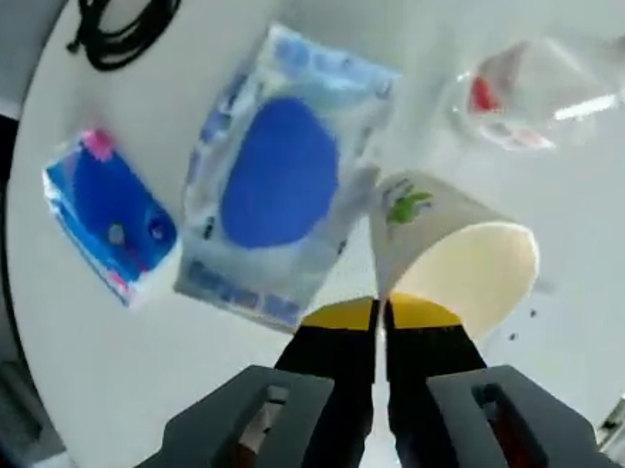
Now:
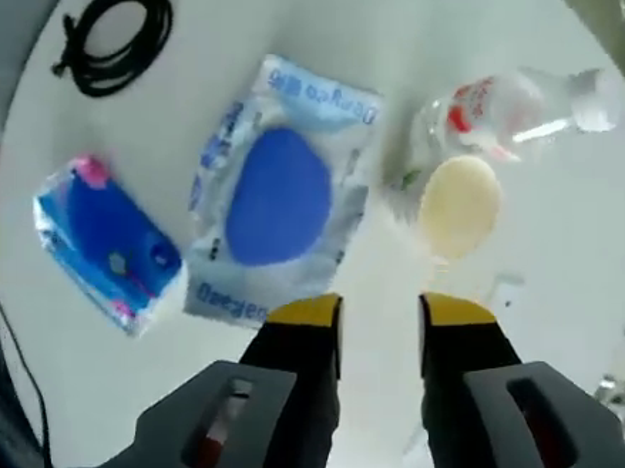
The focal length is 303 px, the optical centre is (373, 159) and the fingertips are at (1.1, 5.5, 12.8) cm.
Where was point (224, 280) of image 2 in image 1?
[216, 261]
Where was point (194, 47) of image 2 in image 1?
[203, 22]
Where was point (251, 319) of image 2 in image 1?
[243, 306]
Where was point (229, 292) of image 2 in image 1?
[221, 273]
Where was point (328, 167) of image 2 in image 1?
[335, 143]
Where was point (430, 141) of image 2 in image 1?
[452, 120]
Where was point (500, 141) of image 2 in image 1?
[530, 121]
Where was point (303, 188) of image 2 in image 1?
[307, 166]
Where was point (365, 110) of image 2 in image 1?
[378, 83]
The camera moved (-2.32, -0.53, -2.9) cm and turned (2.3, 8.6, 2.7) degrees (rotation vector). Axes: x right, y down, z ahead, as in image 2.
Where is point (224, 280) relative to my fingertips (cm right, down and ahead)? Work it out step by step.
In image 1: (216, 261)
Lens distortion: noticeable, but triangulation still works here
Corrected for the turn = (216, 261) rotated by (-2.3, -8.6, -2.7) degrees = (156, 295)
Parallax in x = 156 - 224 = -68 px
Pixels from centre = 156 - 373 = -217 px
Depth = (focal length × move right - pixels from centre × move ahead) / parallax = (303 × (-2.32) - (-217) × (-2.9)) / (-68) = (-702.96 - 629.3) / (-68) = -1332.26 / (-68) = 19.6 cm
Right of the camera ≈ -11.3 cm
Down from the camera ≈ 9.2 cm
From the fingertips = (right, down, depth) - fingertips = (-11.3, 9.2, 19.6) - (1.1, 5.5, 12.8) = (-12.4, 3.7, 6.8) cm
Is that point where the fingertips would close? no
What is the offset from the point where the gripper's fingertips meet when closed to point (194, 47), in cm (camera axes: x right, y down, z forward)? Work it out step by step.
In image 1: (203, 22)
Lens distortion: too large to triangulate
Estimated depth ≈ 20.6 cm
Right of the camera ≈ -14.8 cm
Down from the camera ≈ -9.3 cm
From the fingertips = (right, down, depth) - fingertips = (-14.8, -9.3, 20.6) - (1.1, 5.5, 12.8) = (-15.9, -14.8, 7.8) cm
Is that point where the fingertips would close? no
